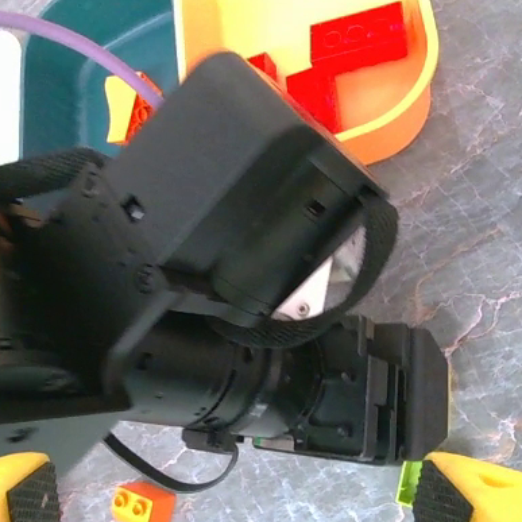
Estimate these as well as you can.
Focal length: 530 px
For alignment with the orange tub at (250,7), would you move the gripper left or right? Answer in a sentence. To bring the tool in line with the orange tub at (250,7), nudge it right.
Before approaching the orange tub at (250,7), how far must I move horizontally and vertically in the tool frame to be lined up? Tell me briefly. You'd move 1.3 cm to the right and 8.5 cm up.
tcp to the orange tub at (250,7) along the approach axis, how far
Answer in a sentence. Along the tool axis, the orange tub at (250,7) sits beyond the tool tip by 42.0 cm.
